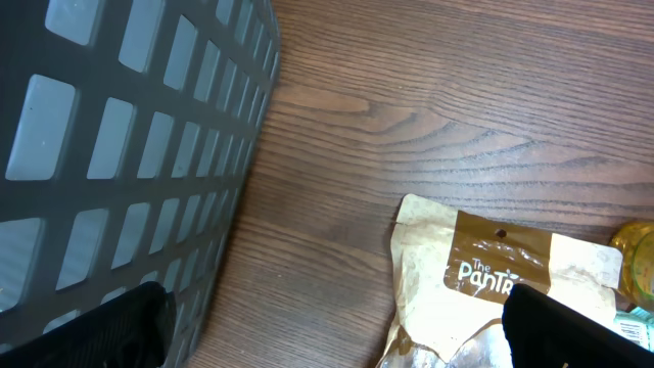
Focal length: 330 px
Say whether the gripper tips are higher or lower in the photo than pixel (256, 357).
Higher
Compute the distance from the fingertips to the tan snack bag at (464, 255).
About 0.177 metres
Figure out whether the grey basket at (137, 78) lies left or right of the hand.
Left
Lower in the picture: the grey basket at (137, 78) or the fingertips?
The fingertips
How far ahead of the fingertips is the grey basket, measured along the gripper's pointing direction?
About 0.047 metres
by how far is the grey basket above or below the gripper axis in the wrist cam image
0.055 metres up
